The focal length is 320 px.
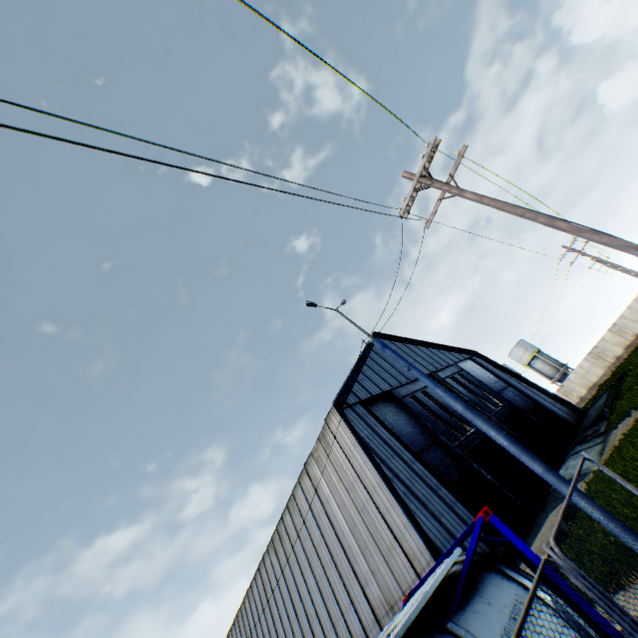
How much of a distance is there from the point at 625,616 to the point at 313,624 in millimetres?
22707

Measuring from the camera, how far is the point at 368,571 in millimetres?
16297

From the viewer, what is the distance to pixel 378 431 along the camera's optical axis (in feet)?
63.2

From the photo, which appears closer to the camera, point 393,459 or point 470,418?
point 470,418

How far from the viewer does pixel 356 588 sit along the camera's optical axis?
1698 cm

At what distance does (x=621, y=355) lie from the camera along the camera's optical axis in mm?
43031

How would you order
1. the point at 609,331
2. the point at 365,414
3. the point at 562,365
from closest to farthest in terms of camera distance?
1. the point at 365,414
2. the point at 609,331
3. the point at 562,365

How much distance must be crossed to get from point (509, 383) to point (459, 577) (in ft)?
106

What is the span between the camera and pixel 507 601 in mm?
4203

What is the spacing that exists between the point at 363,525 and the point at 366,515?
2.14 feet

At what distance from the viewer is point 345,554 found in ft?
58.1

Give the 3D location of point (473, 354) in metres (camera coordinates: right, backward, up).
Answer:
(17.08, -35.38, -3.92)

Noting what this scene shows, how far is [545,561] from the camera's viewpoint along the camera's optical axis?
4.40 meters

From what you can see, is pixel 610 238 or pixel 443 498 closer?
pixel 610 238

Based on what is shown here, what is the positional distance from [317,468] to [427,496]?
7.15m

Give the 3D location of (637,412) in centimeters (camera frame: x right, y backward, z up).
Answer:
(1827, -1830, -535)

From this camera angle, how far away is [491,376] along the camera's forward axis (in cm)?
3183

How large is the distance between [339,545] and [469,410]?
15.0 m

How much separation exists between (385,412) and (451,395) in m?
14.1

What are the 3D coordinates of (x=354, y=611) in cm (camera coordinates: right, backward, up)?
(189, -1703, -1562)

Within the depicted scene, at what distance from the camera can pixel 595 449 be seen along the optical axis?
19.9m

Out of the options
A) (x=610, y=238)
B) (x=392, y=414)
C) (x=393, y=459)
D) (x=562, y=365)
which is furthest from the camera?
(x=562, y=365)
